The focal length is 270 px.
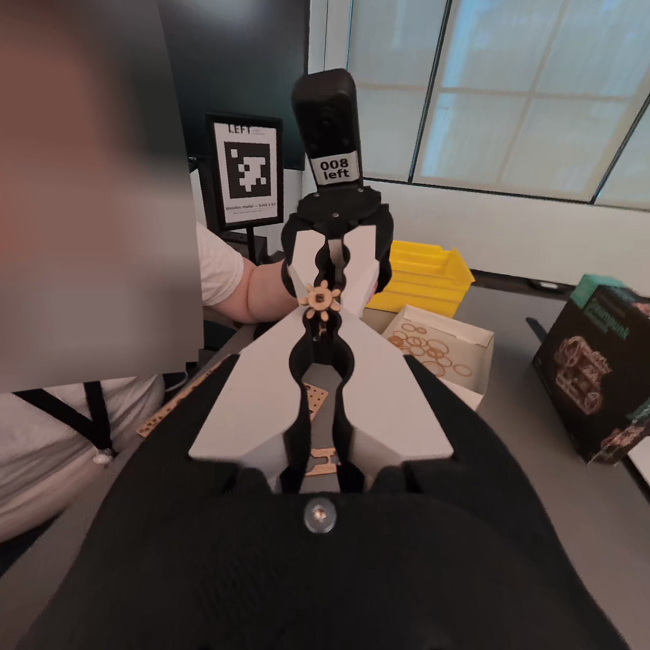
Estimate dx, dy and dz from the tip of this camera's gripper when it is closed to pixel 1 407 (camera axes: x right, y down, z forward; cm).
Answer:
(-28.8, 8.7, 9.1)

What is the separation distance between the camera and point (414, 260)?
0.720 metres

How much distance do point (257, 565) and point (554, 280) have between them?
352.1 cm

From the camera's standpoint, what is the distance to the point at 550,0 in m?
1.877

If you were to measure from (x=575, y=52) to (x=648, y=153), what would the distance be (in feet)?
3.173

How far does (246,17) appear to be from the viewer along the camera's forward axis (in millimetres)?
1107

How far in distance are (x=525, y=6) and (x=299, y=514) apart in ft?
10.709

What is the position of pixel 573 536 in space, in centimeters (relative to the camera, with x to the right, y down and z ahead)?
(24.6, 20.9, 27.0)

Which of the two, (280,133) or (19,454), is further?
(280,133)

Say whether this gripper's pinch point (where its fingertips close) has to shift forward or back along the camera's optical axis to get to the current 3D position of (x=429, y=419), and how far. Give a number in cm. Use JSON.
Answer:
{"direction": "back", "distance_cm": 8.1}

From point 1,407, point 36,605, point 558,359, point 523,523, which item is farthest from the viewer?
point 558,359

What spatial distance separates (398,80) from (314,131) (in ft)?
9.425

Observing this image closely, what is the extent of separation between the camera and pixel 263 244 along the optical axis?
5.799 feet

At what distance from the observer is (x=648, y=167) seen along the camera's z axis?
2.171 meters

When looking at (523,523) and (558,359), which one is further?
(558,359)

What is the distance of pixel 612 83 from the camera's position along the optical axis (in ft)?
6.545

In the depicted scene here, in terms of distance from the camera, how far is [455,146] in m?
2.408

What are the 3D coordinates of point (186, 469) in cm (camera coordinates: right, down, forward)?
(-3.1, 3.3, 6.1)

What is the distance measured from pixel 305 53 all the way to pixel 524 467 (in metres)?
1.571

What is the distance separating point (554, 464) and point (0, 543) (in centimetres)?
66.9

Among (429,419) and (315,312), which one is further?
(315,312)

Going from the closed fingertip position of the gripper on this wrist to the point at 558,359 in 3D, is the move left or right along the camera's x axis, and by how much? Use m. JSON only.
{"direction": "right", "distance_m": 0.360}

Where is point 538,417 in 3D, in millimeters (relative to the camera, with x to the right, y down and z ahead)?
(306, 132, 391)

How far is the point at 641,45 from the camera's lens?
1879 mm

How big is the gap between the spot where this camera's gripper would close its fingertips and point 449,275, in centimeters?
61.9

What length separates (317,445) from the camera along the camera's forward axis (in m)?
0.331

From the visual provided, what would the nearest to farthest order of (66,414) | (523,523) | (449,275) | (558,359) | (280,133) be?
(523,523)
(66,414)
(558,359)
(449,275)
(280,133)
